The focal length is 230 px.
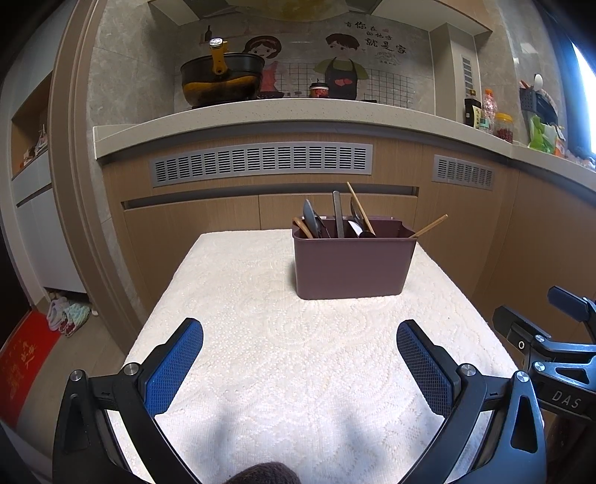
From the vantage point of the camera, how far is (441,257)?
677 millimetres

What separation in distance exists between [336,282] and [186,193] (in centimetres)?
46.7

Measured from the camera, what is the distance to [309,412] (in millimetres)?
190

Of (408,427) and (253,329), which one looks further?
(253,329)

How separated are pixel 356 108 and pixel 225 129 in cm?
31.5

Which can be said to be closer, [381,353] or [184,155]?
[381,353]

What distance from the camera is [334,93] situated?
898 mm

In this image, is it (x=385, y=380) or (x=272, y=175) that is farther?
(x=272, y=175)

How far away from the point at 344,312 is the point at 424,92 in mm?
1243

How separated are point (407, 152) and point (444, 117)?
71.1 cm

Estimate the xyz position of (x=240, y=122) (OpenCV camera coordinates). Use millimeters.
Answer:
(-133, -298, 455)

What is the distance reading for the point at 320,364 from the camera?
24.6 centimetres

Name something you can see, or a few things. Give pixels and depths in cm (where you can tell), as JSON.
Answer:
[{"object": "white lace cloth", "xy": [298, 353]}, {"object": "brown plastic utensil holder", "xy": [352, 260], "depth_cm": 31.8}, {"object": "red mat", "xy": [22, 368]}]

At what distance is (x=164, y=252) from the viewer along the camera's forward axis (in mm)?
624

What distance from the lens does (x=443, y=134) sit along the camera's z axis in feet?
1.532

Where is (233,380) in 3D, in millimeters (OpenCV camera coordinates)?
(-74, 145, 222)

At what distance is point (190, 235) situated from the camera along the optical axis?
1.980 feet

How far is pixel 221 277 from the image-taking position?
15.91 inches
